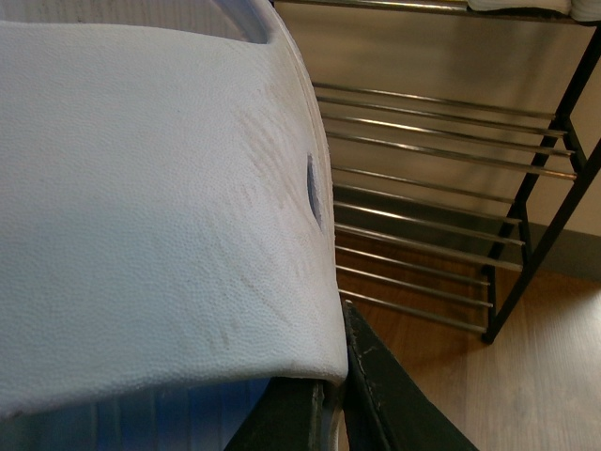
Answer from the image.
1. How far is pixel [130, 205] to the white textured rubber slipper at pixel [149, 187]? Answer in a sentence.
The vector from pixel [130, 205] to the white textured rubber slipper at pixel [149, 187] has a length of 0.004 metres.
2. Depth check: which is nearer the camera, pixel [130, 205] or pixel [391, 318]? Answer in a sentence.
Between pixel [130, 205] and pixel [391, 318], the lens is nearest to pixel [130, 205].
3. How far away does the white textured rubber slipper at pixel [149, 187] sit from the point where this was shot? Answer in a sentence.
From the viewpoint of this photo, the white textured rubber slipper at pixel [149, 187] is 0.061 metres away.
